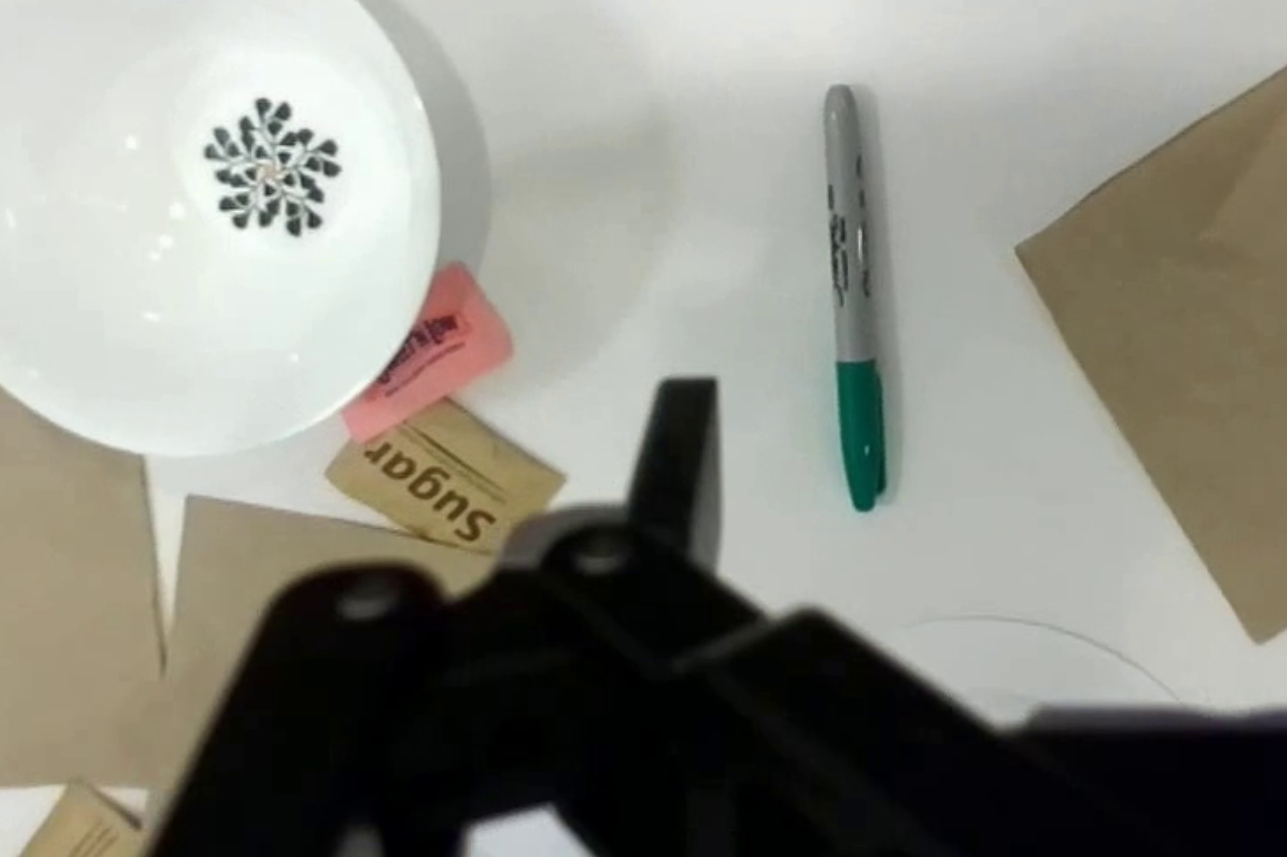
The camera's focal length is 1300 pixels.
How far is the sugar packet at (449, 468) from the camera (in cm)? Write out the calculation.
True size ≈ 4.5 cm
Edges: (407, 531), (481, 422)
Size in the image = √((481 - 407)² + (531 - 422)²) = 132 px
Depth = focal length × true size / size in the image = 1300 × 4.5 / 132 = 44.3 cm
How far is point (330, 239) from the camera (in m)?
0.414
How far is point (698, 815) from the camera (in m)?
0.097
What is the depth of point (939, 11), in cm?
40.2
